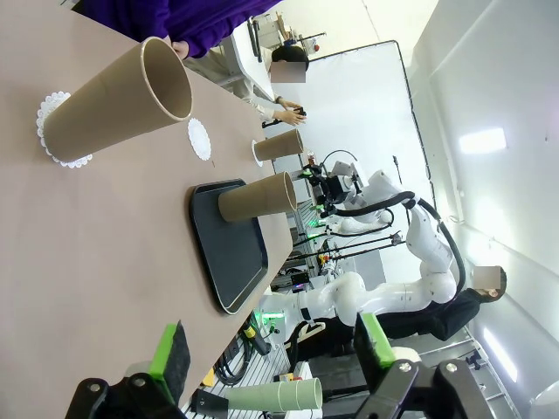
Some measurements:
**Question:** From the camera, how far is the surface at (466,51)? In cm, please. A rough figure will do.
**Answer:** 257 cm

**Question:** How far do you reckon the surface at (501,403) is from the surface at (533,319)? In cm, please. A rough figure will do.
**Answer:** 91 cm

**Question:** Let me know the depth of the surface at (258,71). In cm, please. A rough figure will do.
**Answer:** 160 cm

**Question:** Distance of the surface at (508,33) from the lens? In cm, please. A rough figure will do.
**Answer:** 180 cm

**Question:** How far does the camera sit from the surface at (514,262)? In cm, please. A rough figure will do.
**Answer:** 237 cm

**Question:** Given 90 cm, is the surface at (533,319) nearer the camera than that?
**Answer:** no

